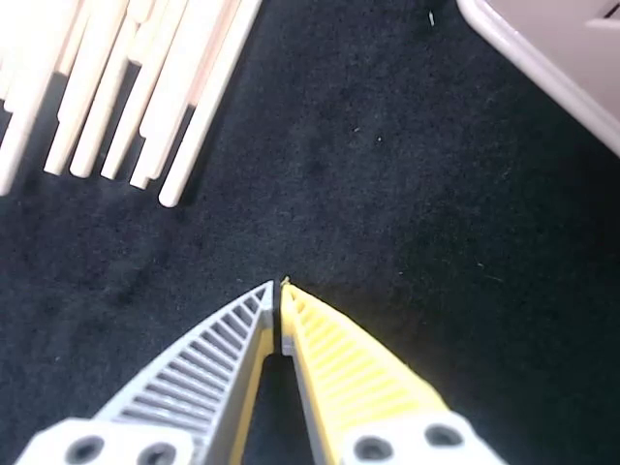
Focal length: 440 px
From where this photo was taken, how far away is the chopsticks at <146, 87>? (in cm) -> Roughly 16.1 centimetres from the viewpoint.
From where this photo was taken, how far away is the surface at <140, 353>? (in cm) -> Roughly 15.9 centimetres from the viewpoint.
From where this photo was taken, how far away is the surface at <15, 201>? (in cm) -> Roughly 16.5 centimetres from the viewpoint.
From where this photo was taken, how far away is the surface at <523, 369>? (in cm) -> Roughly 14.2 centimetres from the viewpoint.
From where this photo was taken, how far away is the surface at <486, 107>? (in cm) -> Roughly 14.5 centimetres from the viewpoint.
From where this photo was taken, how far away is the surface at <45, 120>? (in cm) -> Roughly 16.9 centimetres from the viewpoint.
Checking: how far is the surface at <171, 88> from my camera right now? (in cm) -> The surface at <171, 88> sits about 15.9 centimetres away.
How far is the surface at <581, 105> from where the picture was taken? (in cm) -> 14.2 centimetres, roughly.
